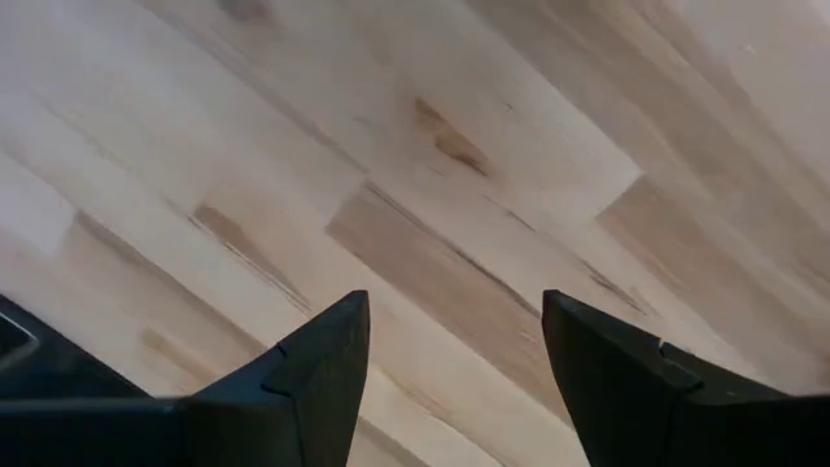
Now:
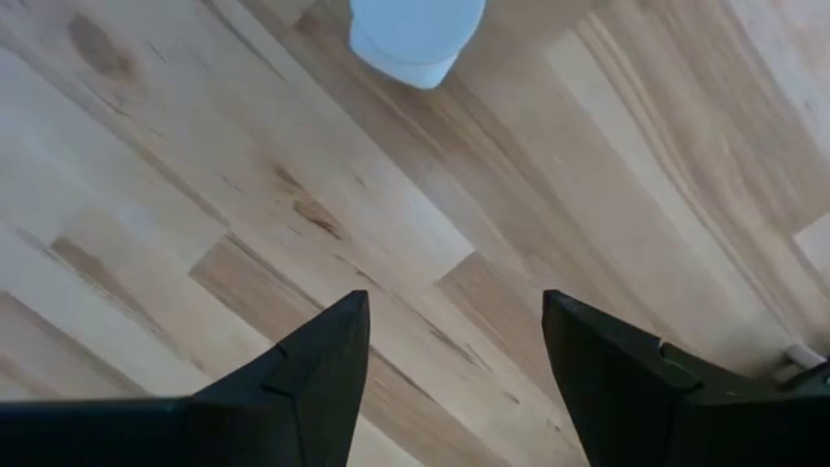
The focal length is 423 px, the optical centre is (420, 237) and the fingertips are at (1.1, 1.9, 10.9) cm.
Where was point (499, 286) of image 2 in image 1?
[673, 215]
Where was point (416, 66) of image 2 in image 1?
out of view
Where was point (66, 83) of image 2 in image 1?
[200, 36]
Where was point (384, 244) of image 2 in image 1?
[536, 177]
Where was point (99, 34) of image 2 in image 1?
out of view
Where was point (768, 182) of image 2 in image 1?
out of view
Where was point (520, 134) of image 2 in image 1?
[695, 21]
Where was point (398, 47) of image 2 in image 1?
out of view
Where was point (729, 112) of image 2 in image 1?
out of view
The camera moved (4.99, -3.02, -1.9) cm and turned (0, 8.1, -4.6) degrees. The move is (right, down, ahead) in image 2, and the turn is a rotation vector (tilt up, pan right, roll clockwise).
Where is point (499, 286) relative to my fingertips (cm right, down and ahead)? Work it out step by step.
Same point in image 1: (673, 215)
Lens distortion: small
With the camera's turn undone = (673, 215) rotated by (0, -8.1, 4.6) degrees = (599, 233)
Shift in x = 599 − 499 = 100 px
Pixels from centre = 599 − 420 = 179 px
Depth = (focal length × move right − pixels from centre × move ahead) ÷ shift = (423 × 4.99 − 179 × (-1.9)) ÷ 100 = (2110.77 − (-340.1)) ÷ 100 = 2450.87 ÷ 100 = 24.5 cm
Right of the camera = (x − centre x) × depth ÷ focal length = (499 − 420) × 24.5 ÷ 423 = 4.6 cm
Down from the camera = (y − centre y) × depth ÷ focal length = (286 − 237) × 24.5 ÷ 423 = 2.8 cm
Offset = (right, down, depth) − fingertips = (4.6, 2.8, 24.5) − (1.1, 1.9, 10.9) = (3.5, 0.9, 13.6) cm
Between the fingers? no
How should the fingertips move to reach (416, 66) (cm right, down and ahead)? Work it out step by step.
Same point in image 1: out of view, so can't triangulate
Estimated depth ≈ 13.6 cm
Right of the camera = (x − centre x) × depth ÷ focal length = (416 − 420) × 13.6 ÷ 423 = -0.1 cm
Down from the camera = (y − centre y) × depth ÷ focal length = (66 − 237) × 13.6 ÷ 423 = -5.5 cm
Offset = (right, down, depth) − fingertips = (-0.1, -5.5, 13.6) − (1.1, 1.9, 10.9) = (-1.2, -7.4, 2.7) cm
Between the fingers? no
